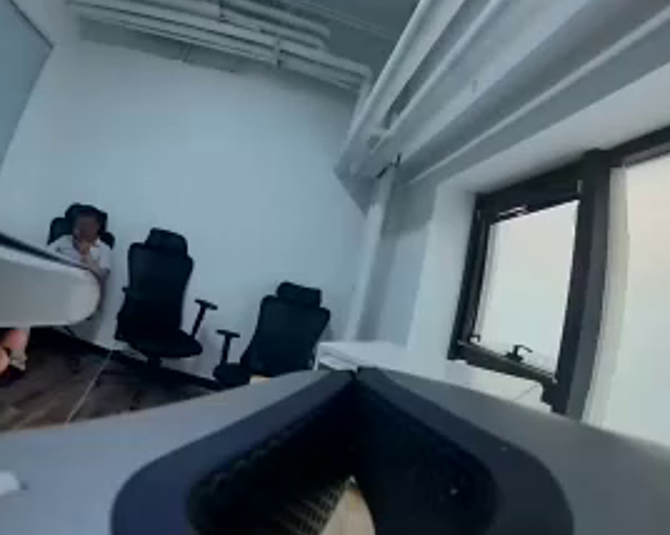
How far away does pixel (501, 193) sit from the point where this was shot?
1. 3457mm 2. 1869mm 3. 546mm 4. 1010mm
2. 1869mm
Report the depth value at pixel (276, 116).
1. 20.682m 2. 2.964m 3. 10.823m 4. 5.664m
2. 2.964m
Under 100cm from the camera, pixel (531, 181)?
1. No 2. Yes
1. No
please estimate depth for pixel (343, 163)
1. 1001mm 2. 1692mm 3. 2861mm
3. 2861mm
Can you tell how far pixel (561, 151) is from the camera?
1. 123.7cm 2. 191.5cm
1. 123.7cm
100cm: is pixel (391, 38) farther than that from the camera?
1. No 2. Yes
2. Yes
